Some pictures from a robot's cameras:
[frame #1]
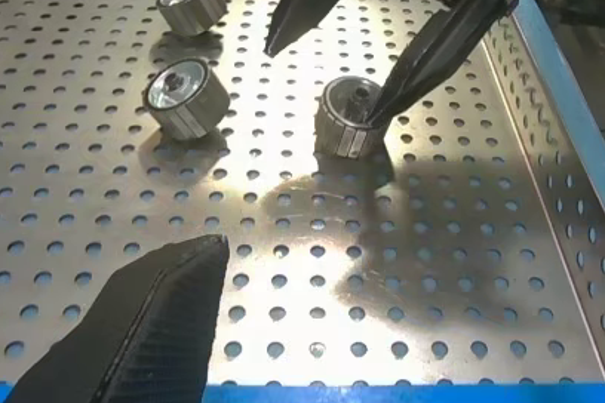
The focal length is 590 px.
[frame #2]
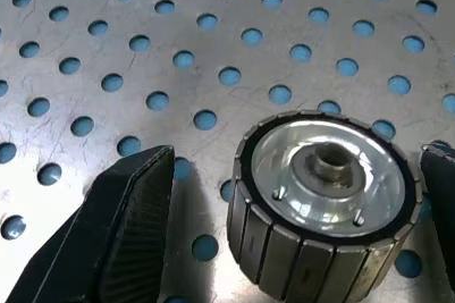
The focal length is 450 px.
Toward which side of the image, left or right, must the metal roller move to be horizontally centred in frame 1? Right.
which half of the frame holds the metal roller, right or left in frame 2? Right.
